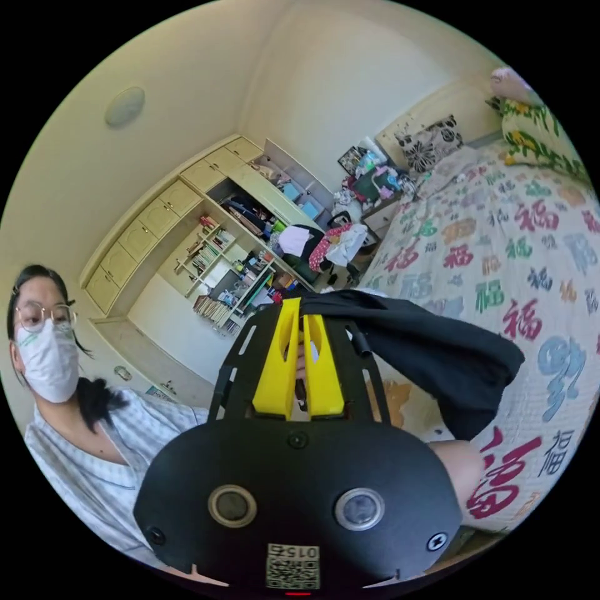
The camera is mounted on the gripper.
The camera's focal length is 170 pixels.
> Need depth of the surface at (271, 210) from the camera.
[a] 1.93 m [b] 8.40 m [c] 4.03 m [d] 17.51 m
a
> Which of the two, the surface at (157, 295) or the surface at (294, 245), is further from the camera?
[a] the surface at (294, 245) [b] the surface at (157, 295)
b
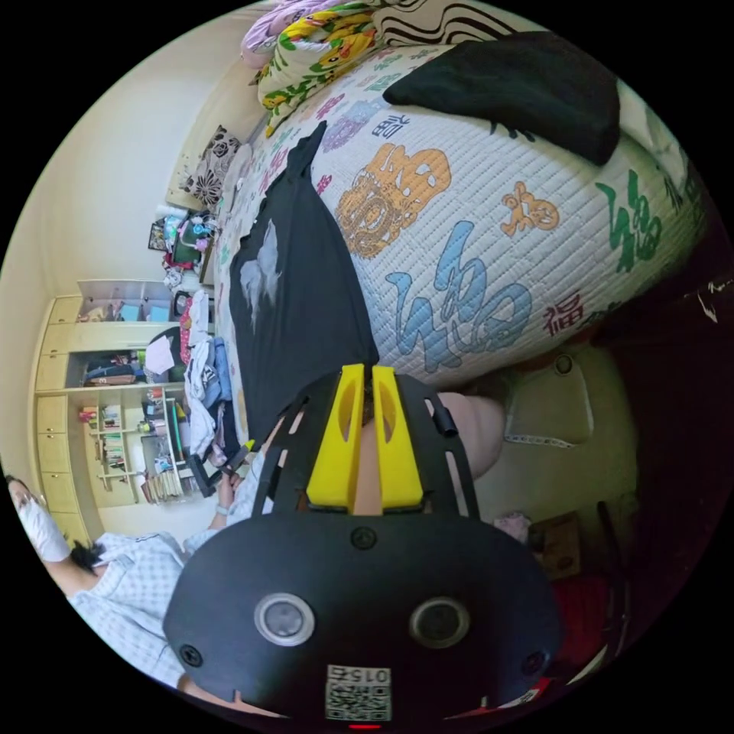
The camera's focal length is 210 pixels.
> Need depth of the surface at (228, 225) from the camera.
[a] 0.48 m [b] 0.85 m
b
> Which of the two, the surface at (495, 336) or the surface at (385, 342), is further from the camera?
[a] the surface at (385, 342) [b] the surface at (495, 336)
a
